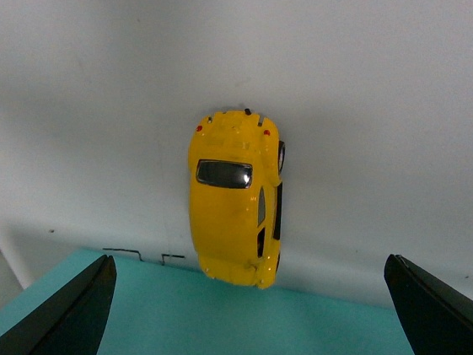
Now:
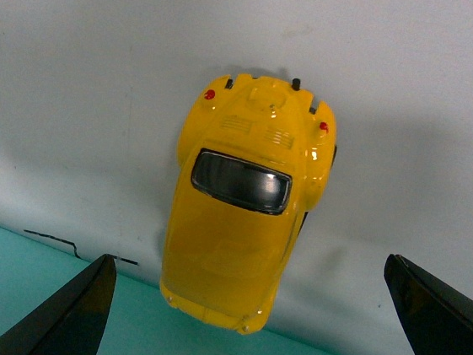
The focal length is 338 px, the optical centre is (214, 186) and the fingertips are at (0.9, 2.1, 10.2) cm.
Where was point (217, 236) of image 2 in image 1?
[218, 211]
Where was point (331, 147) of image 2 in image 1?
[275, 143]
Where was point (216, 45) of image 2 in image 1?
[199, 98]
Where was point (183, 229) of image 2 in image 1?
[199, 212]
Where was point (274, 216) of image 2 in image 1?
[246, 189]
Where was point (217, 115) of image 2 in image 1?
[205, 139]
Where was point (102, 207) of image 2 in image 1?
[152, 219]
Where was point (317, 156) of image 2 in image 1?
[268, 150]
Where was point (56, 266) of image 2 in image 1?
[126, 270]
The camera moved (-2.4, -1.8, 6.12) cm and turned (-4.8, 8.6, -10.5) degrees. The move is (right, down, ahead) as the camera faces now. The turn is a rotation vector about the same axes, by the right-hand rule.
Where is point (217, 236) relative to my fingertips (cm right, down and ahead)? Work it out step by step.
Same point in image 1: (218, 211)
Lens distortion: small
Without the rotation = (218, 211) rotated by (4.8, -8.6, 10.5) degrees = (165, 178)
Parallax in y = 178 − 236 = -58 px
Pixels from centre = 178 − 186 = -8 px
Depth = (focal length × move down − pixels from centre × move ahead) ÷ parallax = (338 × (-1.8) − (-8) × 6.12) ÷ (-58) = (-608.4 − (-48.96)) ÷ (-58) = -559.44 ÷ (-58) = 9.6 cm
Right of the camera = (x − centre x) × depth ÷ focal length = (217 − 214) × 9.6 ÷ 338 = 0.1 cm
Down from the camera = (y − centre y) × depth ÷ focal length = (236 − 186) × 9.6 ÷ 338 = 1.4 cm
Offset = (right, down, depth) − fingertips = (0.1, 1.4, 9.6) − (0.9, 2.1, 10.2) = (-0.8, -0.7, -0.6) cm
Between the fingers? yes
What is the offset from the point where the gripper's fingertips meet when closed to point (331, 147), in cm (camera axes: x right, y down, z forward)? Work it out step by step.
Same point in image 1: (275, 143)
Lens distortion: small
Without the rotation = (275, 143) rotated by (4.8, -8.6, 10.5) degrees = (234, 122)
Parallax in x = 234 − 331 = -97 px
Pixels from centre = 234 − 214 = 20 px
Depth = (focal length × move right − pixels from centre × move ahead) ÷ parallax = (338 × (-2.4) − 20 × 6.12) ÷ (-97) = (-811.2 − 122.4) ÷ (-97) = -933.6 ÷ (-97) = 9.6 cm
Right of the camera = (x − centre x) × depth ÷ focal length = (331 − 214) × 9.6 ÷ 338 = 3.3 cm
Down from the camera = (y − centre y) × depth ÷ focal length = (147 − 186) × 9.6 ÷ 338 = -1.1 cm
Offset = (right, down, depth) − fingertips = (3.3, -1.1, 9.6) − (0.9, 2.1, 10.2) = (2.4, -3.2, -0.6) cm
Between the fingers? no
